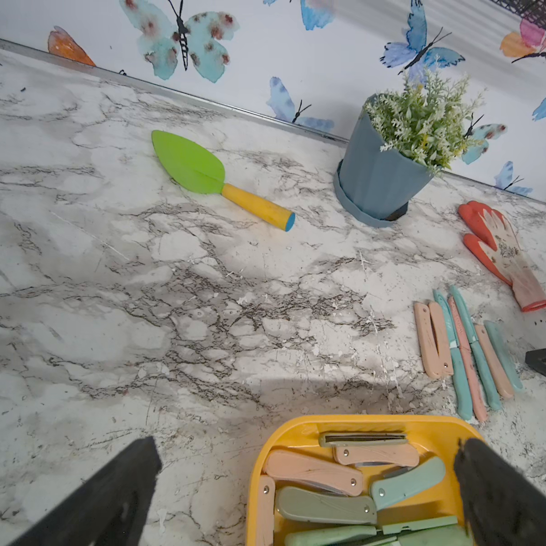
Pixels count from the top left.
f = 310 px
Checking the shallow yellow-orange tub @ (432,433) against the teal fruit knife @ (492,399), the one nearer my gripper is the shallow yellow-orange tub.
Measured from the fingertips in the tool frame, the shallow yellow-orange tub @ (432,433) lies 13.6 cm to the right, 19.2 cm down and 15.5 cm forward.
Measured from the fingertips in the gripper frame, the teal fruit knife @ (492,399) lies 25.8 cm to the right, 23.5 cm down and 23.8 cm forward.
